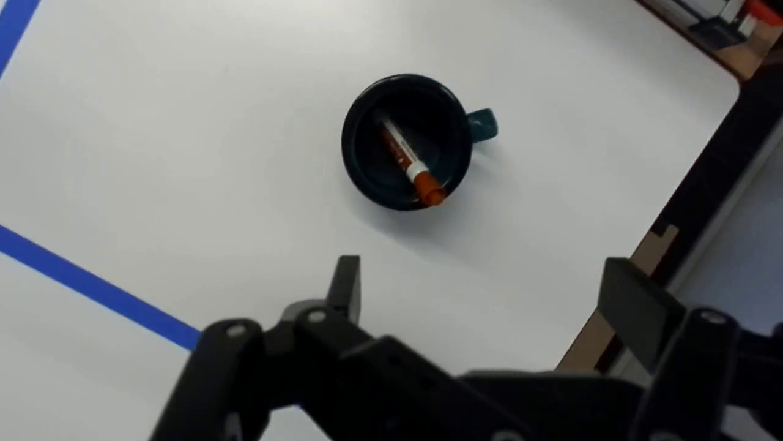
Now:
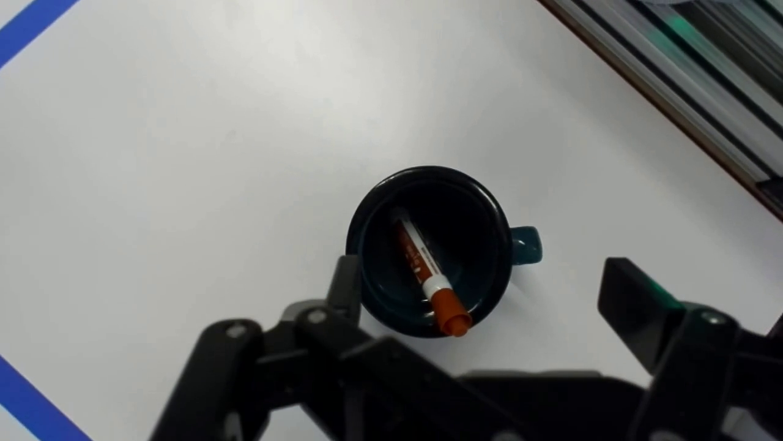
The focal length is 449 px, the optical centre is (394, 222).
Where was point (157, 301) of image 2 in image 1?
[205, 218]
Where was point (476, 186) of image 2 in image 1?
[439, 86]
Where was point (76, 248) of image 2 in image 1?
[130, 189]
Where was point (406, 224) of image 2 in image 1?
[387, 124]
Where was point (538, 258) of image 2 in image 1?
[494, 134]
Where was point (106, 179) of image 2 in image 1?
[134, 129]
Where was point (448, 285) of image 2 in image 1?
[425, 169]
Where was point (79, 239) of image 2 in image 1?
[130, 181]
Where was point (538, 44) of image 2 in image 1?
out of view
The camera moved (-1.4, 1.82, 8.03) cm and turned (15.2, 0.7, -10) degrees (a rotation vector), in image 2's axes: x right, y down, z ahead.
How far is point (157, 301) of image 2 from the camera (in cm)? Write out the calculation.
In image 1: (205, 218)
Lens distortion: small
With the camera's turn undone = (205, 218) rotated by (-15.2, -0.7, 10) degrees = (187, 304)
Shift in x = 187 - 157 = 30 px
Pixels from centre = 187 - 394 = -207 px
Depth = (focal length · move right - pixels from centre · move ahead) / shift = (449 · (-1.4) - (-207) · 8.03) / 30 = (-628.6 - (-1662.21)) / 30 = 1033.61 / 30 = 34.5 cm
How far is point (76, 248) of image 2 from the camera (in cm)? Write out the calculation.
In image 1: (130, 189)
Lens distortion: small
With the camera's turn undone = (130, 189) rotated by (-15.2, -0.7, 10) degrees = (121, 262)
Shift in x = 121 - 76 = 45 px
Pixels from centre = 121 - 394 = -273 px
Depth = (focal length · move right - pixels from centre · move ahead) / shift = (449 · (-1.4) - (-273) · 8.03) / 45 = (-628.6 - (-2192.19)) / 45 = 1563.59 / 45 = 34.7 cm
